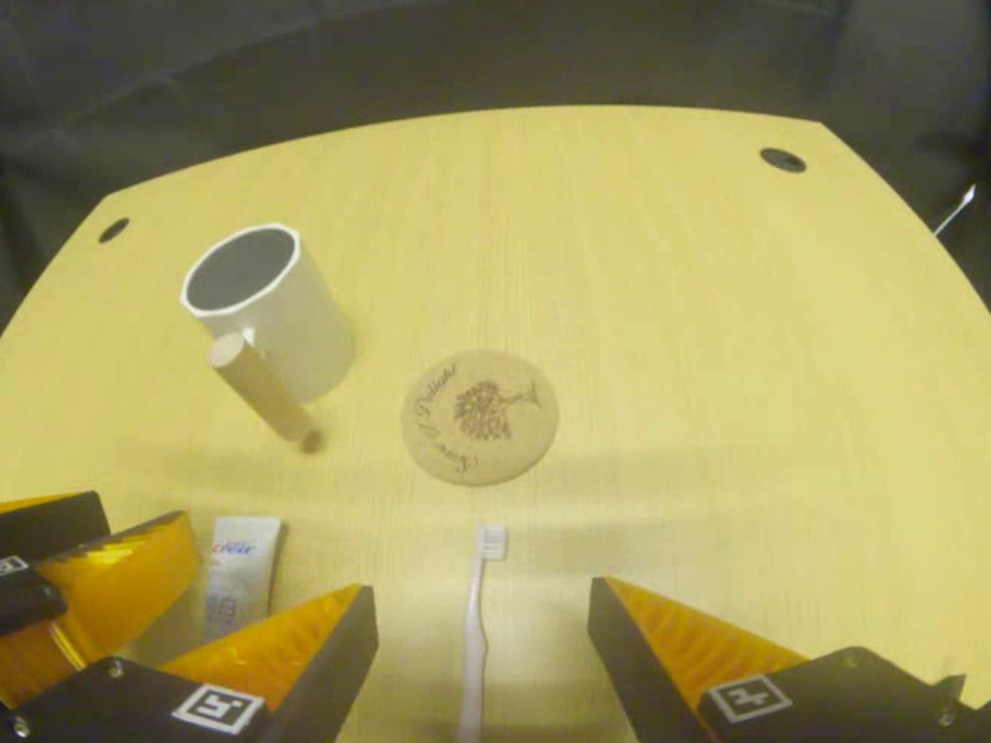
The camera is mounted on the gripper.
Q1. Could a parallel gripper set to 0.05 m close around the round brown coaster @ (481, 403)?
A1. no

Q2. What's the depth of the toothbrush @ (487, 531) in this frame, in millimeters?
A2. 211 mm

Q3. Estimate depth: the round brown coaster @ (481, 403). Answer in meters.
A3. 0.249 m

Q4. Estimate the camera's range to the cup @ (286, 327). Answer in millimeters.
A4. 220 mm

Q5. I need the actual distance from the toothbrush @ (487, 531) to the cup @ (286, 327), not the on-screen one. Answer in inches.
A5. 5.7 in

